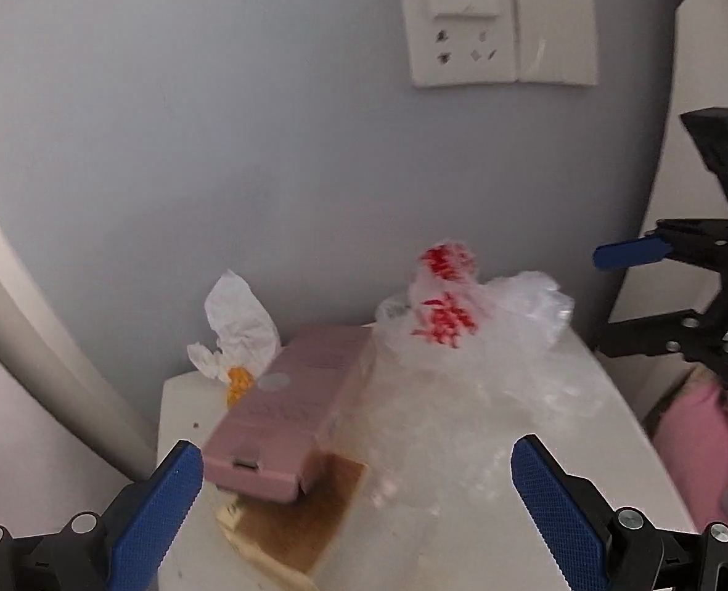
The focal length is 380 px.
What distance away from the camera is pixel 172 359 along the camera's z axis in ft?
1.04

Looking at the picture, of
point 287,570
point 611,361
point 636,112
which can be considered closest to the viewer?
point 287,570

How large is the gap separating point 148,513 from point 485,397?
24.4cm

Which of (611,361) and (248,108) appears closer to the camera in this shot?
(248,108)

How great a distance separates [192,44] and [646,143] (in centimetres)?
39.4

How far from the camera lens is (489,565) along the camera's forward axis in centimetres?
17.6

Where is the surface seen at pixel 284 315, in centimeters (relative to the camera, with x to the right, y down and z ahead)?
(-6.8, 1.7, 32.3)

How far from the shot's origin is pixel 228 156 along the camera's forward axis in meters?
0.23

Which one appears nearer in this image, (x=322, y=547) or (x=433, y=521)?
(x=322, y=547)

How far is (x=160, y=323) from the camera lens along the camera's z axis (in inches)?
11.51

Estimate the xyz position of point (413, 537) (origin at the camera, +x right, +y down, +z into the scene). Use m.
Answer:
(0.031, 0.145, 0.197)

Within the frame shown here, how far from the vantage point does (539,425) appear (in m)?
0.24

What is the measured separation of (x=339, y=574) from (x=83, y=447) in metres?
0.29

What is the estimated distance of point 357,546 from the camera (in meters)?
0.20

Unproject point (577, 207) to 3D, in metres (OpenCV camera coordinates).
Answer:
(0.204, -0.090, 0.319)

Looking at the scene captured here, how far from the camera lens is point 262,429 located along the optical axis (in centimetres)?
18.9

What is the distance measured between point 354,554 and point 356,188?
0.24m

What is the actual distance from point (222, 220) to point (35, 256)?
0.16 metres

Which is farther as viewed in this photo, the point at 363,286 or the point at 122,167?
the point at 363,286

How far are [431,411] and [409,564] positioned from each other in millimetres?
109

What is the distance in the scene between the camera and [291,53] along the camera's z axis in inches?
7.75

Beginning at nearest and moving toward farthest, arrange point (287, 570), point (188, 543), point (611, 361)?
point (287, 570) < point (188, 543) < point (611, 361)

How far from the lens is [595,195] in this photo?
1.029 ft
